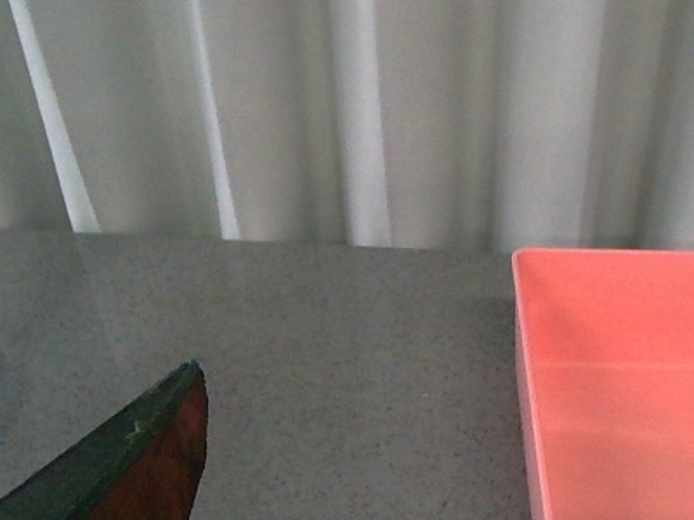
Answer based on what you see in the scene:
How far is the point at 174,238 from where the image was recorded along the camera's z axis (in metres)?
0.77

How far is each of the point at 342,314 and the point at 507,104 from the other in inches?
9.78

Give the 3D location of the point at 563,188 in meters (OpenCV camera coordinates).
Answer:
(0.211, -0.070, 0.655)

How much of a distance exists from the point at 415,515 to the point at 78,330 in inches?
13.95

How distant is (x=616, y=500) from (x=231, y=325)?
34.8 centimetres

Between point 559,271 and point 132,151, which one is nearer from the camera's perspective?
point 559,271

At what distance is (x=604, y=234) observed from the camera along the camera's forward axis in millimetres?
701

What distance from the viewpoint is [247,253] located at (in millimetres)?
735

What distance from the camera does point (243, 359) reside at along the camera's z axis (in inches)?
22.93

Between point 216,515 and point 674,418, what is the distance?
0.32 m

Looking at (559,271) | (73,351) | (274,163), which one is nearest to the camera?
(559,271)

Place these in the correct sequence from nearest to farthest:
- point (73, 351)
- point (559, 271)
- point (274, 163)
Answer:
point (559, 271), point (73, 351), point (274, 163)

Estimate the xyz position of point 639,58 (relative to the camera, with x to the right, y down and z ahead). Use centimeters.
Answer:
(26.6, -18.5, 59.7)

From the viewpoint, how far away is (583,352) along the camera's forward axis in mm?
539

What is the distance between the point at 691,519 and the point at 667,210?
341 millimetres

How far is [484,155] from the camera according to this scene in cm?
68.2

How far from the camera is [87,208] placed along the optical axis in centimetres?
76.5

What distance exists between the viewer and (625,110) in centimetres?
62.3

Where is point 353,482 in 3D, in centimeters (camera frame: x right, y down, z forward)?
(0.5, 14.6, 46.3)

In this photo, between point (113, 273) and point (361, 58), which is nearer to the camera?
point (361, 58)

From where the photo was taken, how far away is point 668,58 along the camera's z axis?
23.26 inches

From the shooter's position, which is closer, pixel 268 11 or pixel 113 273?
pixel 268 11

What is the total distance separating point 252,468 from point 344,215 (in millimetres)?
325
